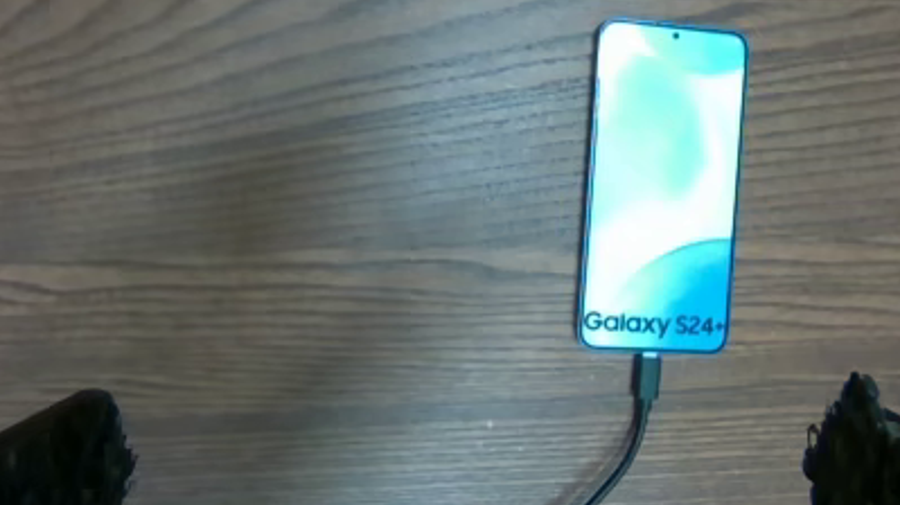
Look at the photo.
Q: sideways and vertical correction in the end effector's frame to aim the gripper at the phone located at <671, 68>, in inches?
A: 3.5 right, 1.5 down
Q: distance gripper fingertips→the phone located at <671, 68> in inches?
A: 11.2
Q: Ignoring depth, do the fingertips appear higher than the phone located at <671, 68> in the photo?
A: no
